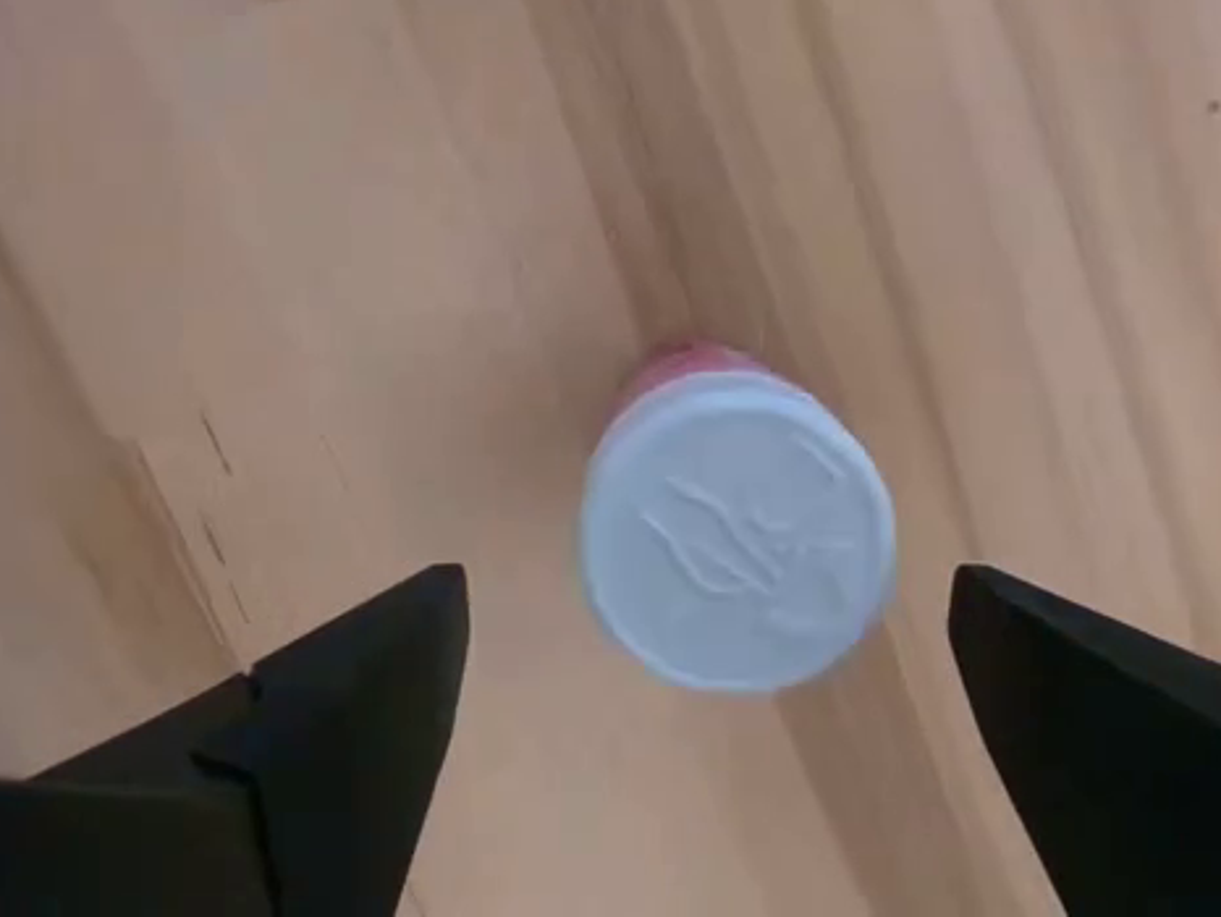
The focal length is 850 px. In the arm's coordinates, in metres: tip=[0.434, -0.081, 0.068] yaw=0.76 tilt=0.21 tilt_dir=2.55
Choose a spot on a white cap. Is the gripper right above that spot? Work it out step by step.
White cap: at (734, 512)
Going straight down, the gripper lands at: (722, 596)
Offset right in the picture ≈ 0.000 m
Offset up in the picture ≈ 0.013 m
Picture right, in the arm's axes = (cos(yaw), sin(yaw)) = (cos(0.76), sin(0.76)) = (0.725, 0.689)
Picture up, in the arm's axes = (-sin(yaw), cos(yaw)) = (-0.689, 0.725)
Move = offset right × picture right + offset up × picture up = 0.000 × (0.725, 0.689) + 0.013 × (-0.689, 0.725) = (-0.009, 0.009) m
New position = tip + move = (0.434, -0.081) + (-0.009, 0.009) = (0.425, -0.072) m
Length of the move = √((-0.009)² + 0.009²) = 0.013 m
Lined up (within 0.02 m)? 0.013 < 0.02, so yes
